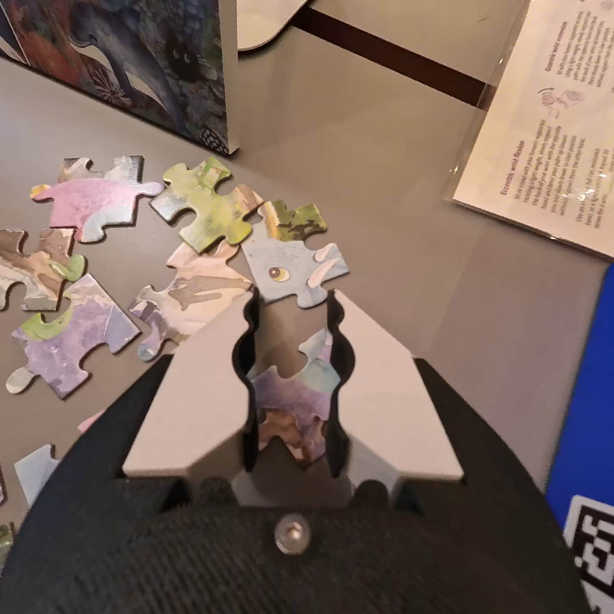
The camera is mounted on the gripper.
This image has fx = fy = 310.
Question: Which of the surface at <232, 318> and the surface at <228, 229> is the camera farther from?
Answer: surface at <228, 229>

Question: Which of the surface at <73, 289> and the surface at <423, 408> is the camera farther from?
Answer: surface at <73, 289>

Question: Which of the surface at <246, 451> and the surface at <234, 176> is the camera farther from?
Answer: surface at <234, 176>

Question: From the camera, how far is the surface at <65, 328>, in inches?
Answer: 5.8

Question: Work out how far the surface at <65, 328> is from the surface at <232, 318>. I need it in inches.
Answer: 4.0

